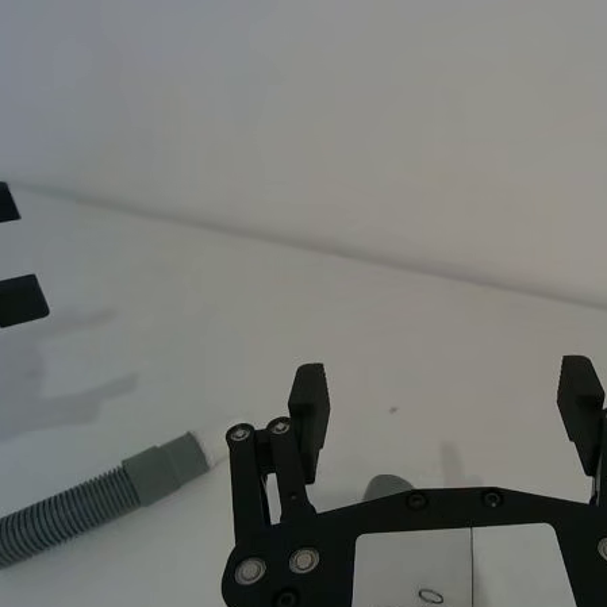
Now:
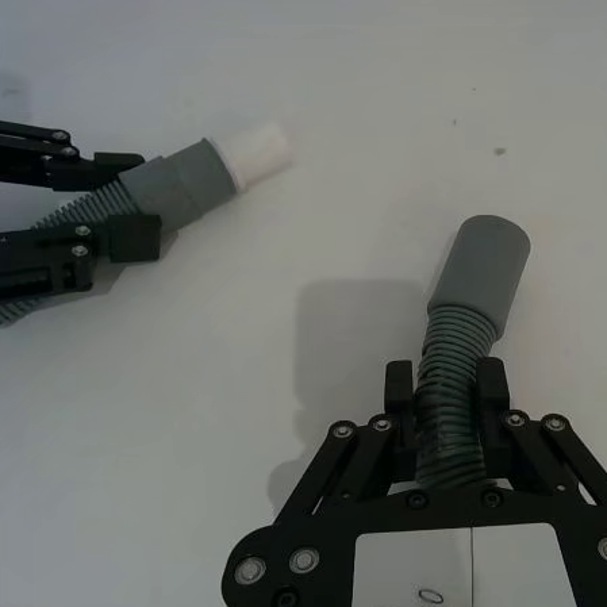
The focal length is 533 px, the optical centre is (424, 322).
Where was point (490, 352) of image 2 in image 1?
hidden
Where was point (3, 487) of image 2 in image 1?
out of view
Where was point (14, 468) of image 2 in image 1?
out of view
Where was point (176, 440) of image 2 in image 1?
out of view
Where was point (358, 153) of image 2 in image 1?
hidden
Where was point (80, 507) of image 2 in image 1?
out of view
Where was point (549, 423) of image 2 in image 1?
on the gripper
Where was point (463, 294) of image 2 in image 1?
hidden
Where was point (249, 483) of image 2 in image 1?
out of view
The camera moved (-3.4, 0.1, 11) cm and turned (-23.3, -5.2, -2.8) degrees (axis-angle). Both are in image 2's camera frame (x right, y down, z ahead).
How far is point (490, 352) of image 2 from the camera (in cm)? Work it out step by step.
Match in image 1: hidden, so can't triangulate
Depth by eye ≈ 17.5 cm
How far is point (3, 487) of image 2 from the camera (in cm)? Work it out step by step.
Match in image 1: out of view, so can't triangulate
Depth by eye ≈ 15.6 cm
